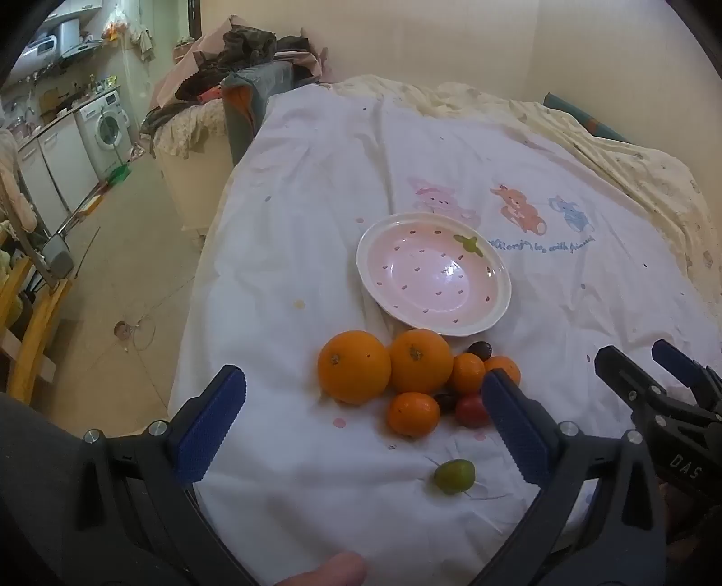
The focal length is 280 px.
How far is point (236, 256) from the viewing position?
1.034 ft

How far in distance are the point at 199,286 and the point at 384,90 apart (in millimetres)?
917

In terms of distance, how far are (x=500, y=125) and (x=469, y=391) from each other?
37.20 inches

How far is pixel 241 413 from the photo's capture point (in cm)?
19.7

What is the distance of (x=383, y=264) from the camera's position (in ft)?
1.142

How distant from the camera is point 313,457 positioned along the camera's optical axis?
0.599 feet

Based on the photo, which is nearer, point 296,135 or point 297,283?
point 297,283

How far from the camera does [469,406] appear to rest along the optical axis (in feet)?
0.709

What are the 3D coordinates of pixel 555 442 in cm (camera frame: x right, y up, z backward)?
(5.4, -4.3, -5.5)

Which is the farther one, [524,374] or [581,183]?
[581,183]

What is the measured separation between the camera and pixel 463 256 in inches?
14.64

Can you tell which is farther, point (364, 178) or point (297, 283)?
point (364, 178)

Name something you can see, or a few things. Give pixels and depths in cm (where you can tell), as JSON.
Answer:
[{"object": "tiled floor", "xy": [113, 293]}, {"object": "green fruit", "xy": [454, 476], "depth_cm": 16.6}, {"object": "washing machine", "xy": [106, 129]}, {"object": "pink strawberry-pattern plate", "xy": [497, 311], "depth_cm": 29.4}]

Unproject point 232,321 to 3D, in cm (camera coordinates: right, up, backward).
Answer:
(-12.9, -3.2, -25.3)

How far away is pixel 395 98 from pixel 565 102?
1.092 metres

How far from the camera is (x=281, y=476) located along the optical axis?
0.167 metres

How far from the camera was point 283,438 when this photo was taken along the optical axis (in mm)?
190

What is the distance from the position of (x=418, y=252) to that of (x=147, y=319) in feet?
3.222
